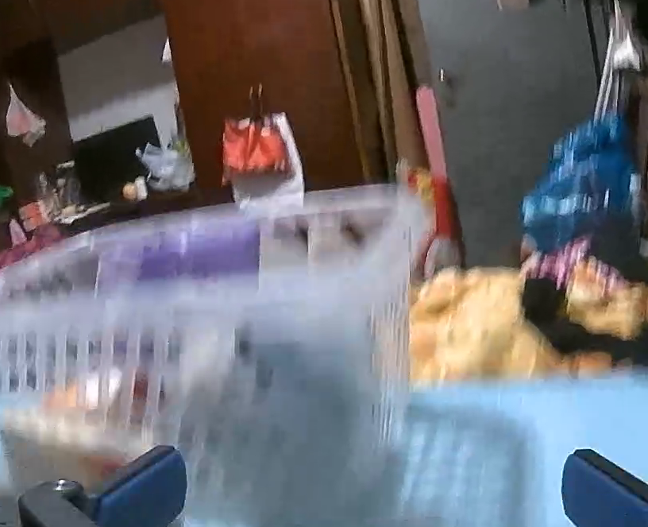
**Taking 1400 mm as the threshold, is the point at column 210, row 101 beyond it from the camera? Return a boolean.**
true

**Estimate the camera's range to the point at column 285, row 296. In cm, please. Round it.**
~22 cm

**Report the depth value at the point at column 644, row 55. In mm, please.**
~1142 mm

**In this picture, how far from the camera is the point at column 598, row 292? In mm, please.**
~1048 mm

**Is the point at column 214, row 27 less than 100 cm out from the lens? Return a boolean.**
false

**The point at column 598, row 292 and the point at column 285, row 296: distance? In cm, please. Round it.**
~98 cm

